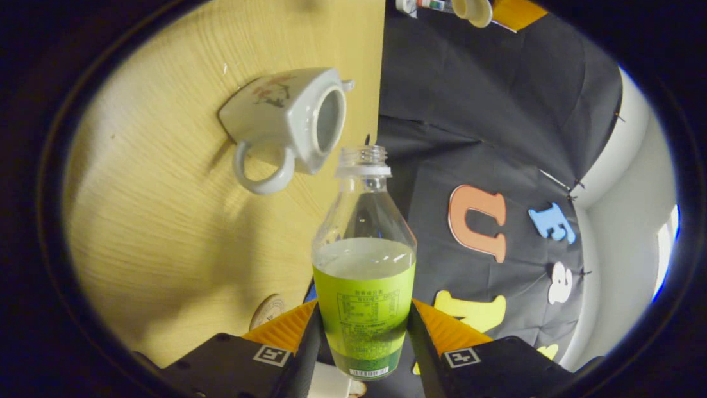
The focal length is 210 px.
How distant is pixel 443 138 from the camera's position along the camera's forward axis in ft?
2.618

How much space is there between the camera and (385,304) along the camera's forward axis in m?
0.088

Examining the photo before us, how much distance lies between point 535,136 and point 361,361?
97.3 centimetres

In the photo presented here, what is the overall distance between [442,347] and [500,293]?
691 mm

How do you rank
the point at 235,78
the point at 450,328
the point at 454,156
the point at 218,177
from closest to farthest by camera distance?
the point at 450,328, the point at 235,78, the point at 218,177, the point at 454,156

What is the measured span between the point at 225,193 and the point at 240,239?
0.058 metres

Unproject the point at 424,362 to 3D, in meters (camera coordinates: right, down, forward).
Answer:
(0.032, 0.089, 0.064)

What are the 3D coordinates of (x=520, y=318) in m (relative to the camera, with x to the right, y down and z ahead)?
(0.598, 0.483, 0.435)

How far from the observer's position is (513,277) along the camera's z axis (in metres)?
0.529

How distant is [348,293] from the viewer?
0.289ft

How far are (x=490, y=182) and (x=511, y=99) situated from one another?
0.450 m

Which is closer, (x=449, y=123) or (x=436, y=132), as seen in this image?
(x=449, y=123)

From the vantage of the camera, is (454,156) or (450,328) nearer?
(450,328)

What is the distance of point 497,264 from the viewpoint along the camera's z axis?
0.556 metres

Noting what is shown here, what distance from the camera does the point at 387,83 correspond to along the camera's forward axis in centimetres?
66.8

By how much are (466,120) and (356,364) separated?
849mm

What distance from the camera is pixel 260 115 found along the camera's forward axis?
0.092 meters

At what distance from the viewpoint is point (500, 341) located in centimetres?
4.9

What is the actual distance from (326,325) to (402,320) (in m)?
0.047

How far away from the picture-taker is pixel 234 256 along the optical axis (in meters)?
0.164

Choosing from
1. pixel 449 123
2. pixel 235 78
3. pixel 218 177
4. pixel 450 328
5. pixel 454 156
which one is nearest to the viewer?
pixel 450 328

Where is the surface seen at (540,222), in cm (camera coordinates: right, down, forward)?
(87.9, 10.5, 66.8)
